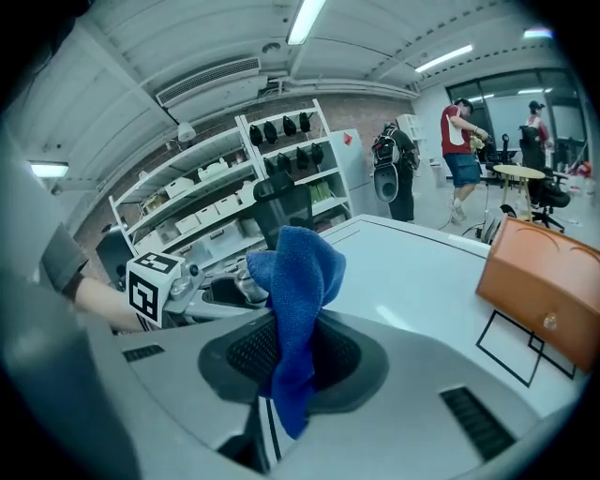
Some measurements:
The surface at (368,260) sits 0.31m from the camera.
The surface at (279,151) sits 1.50m from the camera.
The surface at (343,146) sits 1.73m from the camera.
The surface at (307,273) sits 0.08m from the camera.
The surface at (295,261) sits 0.09m from the camera.
